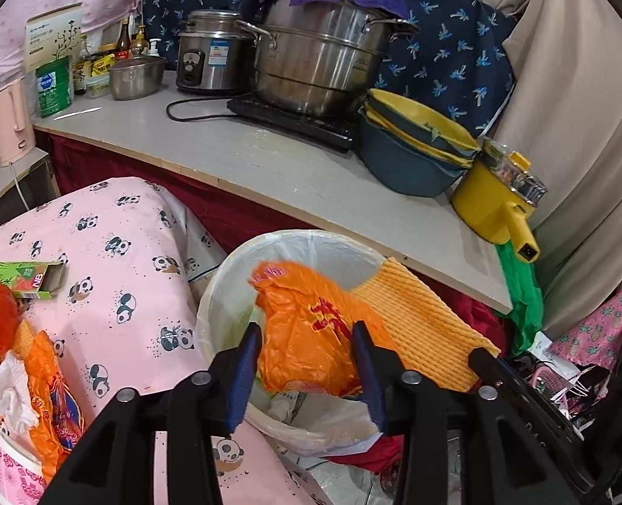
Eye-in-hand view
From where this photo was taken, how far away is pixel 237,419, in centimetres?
6.9 cm
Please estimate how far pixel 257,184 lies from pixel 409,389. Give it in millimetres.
337 mm
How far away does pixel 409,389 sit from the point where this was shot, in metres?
0.069 m
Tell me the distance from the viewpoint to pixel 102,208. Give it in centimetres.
28.6 cm
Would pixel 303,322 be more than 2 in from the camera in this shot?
yes
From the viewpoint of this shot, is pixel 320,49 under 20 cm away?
no
